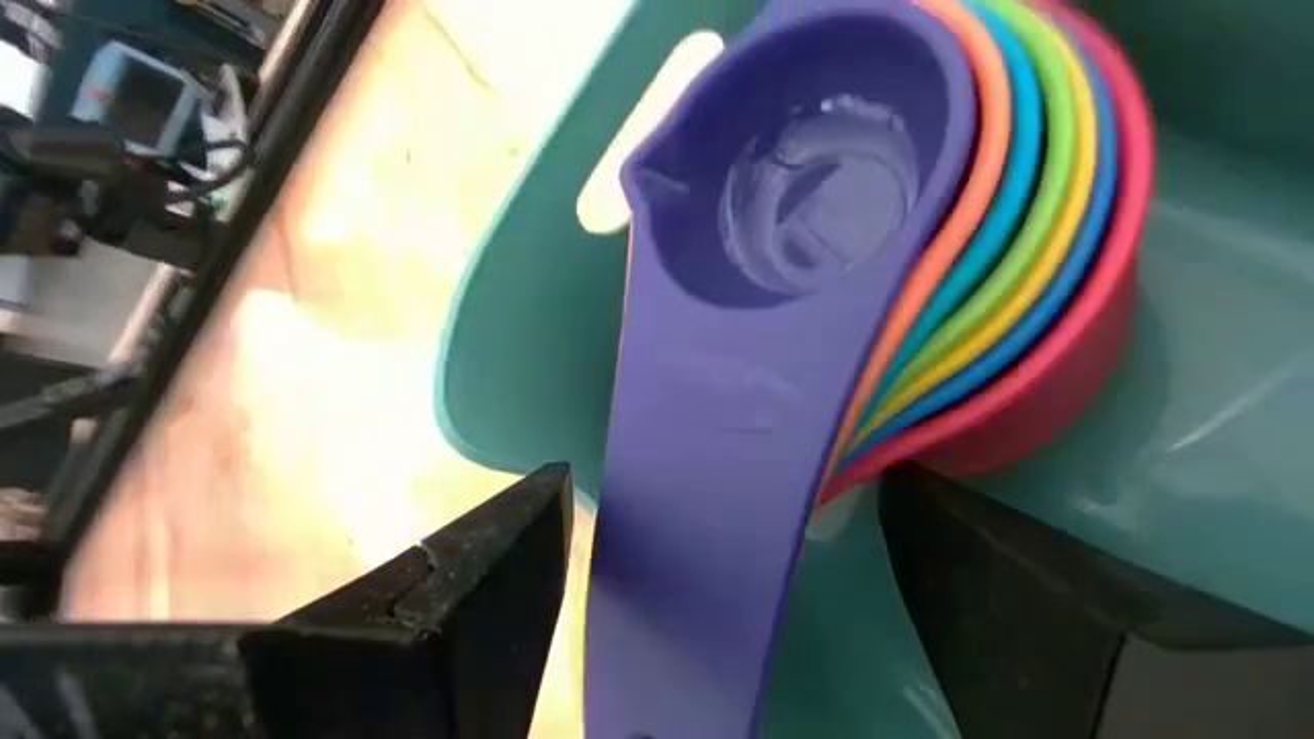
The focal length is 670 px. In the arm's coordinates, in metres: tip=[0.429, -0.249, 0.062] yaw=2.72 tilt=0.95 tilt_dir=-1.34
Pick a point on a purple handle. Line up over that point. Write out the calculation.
Purple handle: at (688, 516)
Where the gripper would land: (722, 483)
Offset right in the image ≈ 0.004 m
Offset up in the image ≈ -0.007 m
Image right, in the arm's axes = (cos(yaw), sin(yaw)) = (cos(2.72), sin(2.72)) = (-0.912, 0.409)
Image up, in the arm's axes = (-sin(yaw), cos(yaw)) = (-0.409, -0.912)
Move = offset right * image right + offset up * image up = 0.004 * (-0.912, 0.409) + (-0.007) * (-0.409, -0.912) = (-0.001, 0.008) m
New position = tip + move = (0.429, -0.249) + (-0.001, 0.008) = (0.428, -0.241) m
Length of the move = sqrt((-0.001)^2 + 0.008^2) = 0.008 m
Lined up already (within 0.02 m)? 0.008 < 0.02, so yes
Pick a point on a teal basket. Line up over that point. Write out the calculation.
Teal basket: at (516, 349)
Where the gripper would land: (722, 483)
Offset right in the image ≈ -0.049 m
Offset up in the image ≈ 0.033 m
Image right, in the arm's axes = (cos(yaw), sin(yaw)) = (cos(2.72), sin(2.72)) = (-0.912, 0.409)
Image up, in the arm's axes = (-sin(yaw), cos(yaw)) = (-0.409, -0.912)
Move = offset right * image right + offset up * image up = -0.049 * (-0.912, 0.409) + 0.033 * (-0.409, -0.912) = (0.031, -0.050) m
New position = tip + move = (0.429, -0.249) + (0.031, -0.050) = (0.460, -0.299) m
Length of the move = sqrt(0.031^2 + (-0.050)^2) = 0.059 m
Lined up already (within 0.02 m)? 0.059 >= 0.02, so no
